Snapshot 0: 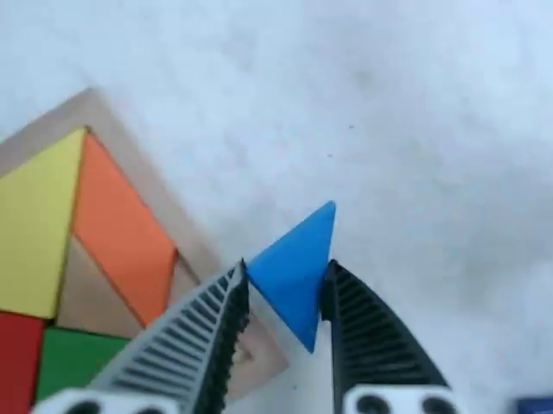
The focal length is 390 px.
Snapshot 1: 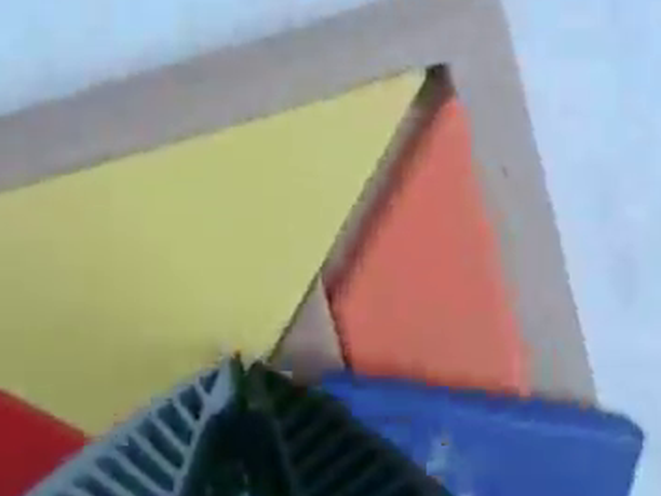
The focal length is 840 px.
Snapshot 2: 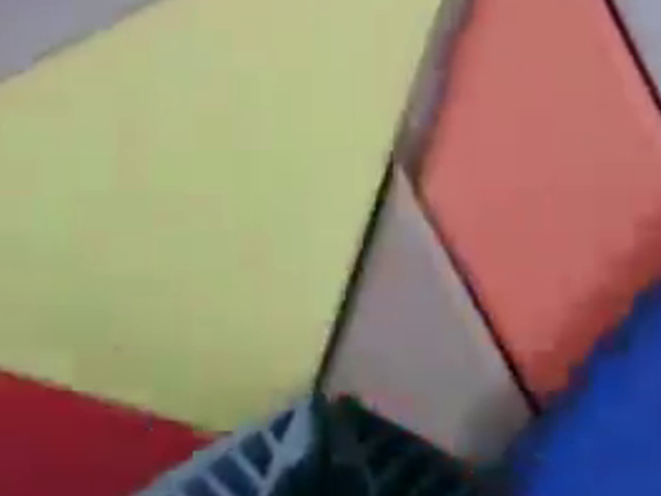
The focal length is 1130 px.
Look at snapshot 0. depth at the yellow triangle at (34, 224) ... 133 millimeters
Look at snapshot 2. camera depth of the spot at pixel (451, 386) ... 119 millimeters
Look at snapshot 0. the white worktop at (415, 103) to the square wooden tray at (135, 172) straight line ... 107 millimeters
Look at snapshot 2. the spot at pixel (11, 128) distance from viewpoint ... 115 millimeters
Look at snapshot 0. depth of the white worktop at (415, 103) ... 150 millimeters
